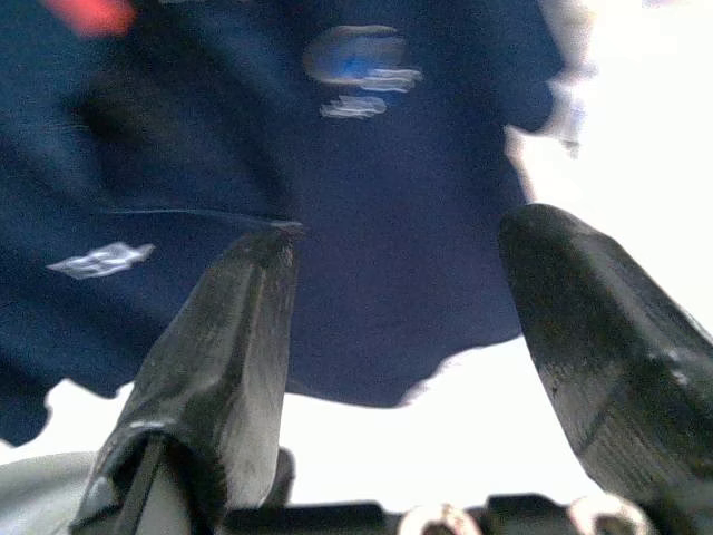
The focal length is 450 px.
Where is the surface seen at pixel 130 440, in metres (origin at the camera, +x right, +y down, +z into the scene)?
(-0.039, 0.031, 0.077)

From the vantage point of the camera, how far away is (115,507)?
0.07m

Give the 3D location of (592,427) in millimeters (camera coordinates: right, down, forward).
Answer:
(36, 25, 67)

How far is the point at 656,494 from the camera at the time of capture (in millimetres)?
75

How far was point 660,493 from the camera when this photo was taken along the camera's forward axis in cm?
7.5

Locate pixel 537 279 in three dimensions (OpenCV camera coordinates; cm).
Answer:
(3.3, 0.3, 8.2)

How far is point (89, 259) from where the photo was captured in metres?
0.28

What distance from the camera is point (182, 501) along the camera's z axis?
3.13 inches

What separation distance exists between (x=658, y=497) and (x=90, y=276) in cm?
31.5

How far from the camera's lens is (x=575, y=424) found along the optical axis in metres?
0.07

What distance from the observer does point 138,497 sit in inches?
2.80

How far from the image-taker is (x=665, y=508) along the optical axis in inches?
2.89

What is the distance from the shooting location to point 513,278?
0.314 feet
